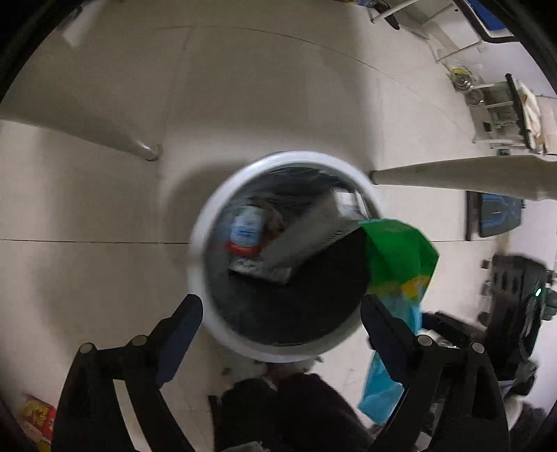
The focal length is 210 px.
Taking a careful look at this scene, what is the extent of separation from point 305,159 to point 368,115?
18.49 inches

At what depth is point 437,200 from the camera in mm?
685

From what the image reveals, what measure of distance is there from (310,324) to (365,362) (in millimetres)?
681

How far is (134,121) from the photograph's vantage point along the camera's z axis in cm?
36.0

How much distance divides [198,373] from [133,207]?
0.512 meters

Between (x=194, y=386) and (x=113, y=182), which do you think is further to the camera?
(x=194, y=386)

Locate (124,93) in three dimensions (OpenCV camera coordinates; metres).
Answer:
(-0.385, -0.353, 0.331)

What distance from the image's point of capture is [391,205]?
604mm

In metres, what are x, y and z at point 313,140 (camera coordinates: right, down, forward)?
(0.084, -0.240, 0.493)

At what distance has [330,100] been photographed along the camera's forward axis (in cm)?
48.3

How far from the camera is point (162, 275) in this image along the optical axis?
1.463ft

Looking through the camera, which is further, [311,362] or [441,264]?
[441,264]

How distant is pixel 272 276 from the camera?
1.338ft

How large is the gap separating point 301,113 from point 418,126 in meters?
0.491

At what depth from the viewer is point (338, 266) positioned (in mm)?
336

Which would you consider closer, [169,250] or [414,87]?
[169,250]

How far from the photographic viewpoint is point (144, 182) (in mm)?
395
